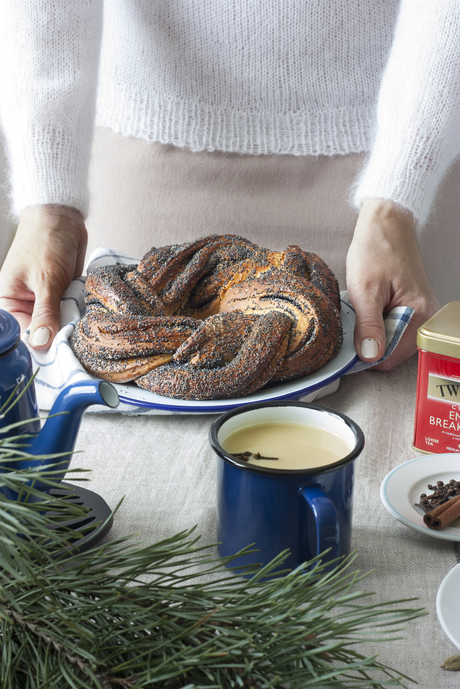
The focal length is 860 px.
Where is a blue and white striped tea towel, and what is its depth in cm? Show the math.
Pixel: (72, 369)
Edge pixels: (25, 341), (403, 330)
Span in pixels = √((403 − 25)² + (341 − 330)²) = 378 px
Physical span ≈ 34.5 cm
Distance = focal length × physical span ÷ span in pixels = 860 × 34.5 ÷ 378 = 78.5 cm
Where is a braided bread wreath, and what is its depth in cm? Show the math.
Pixel: (210, 319)
Edge pixels: (74, 331), (338, 308)
Span in pixels = √((338 − 74)² + (331 − 308)²) = 265 px
Physical span ≈ 23.9 cm
Distance = focal length × physical span ÷ span in pixels = 860 × 23.9 ÷ 265 = 77.6 cm
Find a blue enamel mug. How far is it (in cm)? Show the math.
Pixel: (284, 492)
Edge pixels: (282, 567), (296, 402)
Span in pixels = √((296 − 282)² + (567 − 402)²) = 166 px
Physical span ≈ 10.2 cm
Distance = focal length × physical span ÷ span in pixels = 860 × 10.2 ÷ 166 = 52.8 cm
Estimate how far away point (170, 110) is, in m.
1.028
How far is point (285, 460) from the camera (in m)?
0.549
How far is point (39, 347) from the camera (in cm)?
79.0
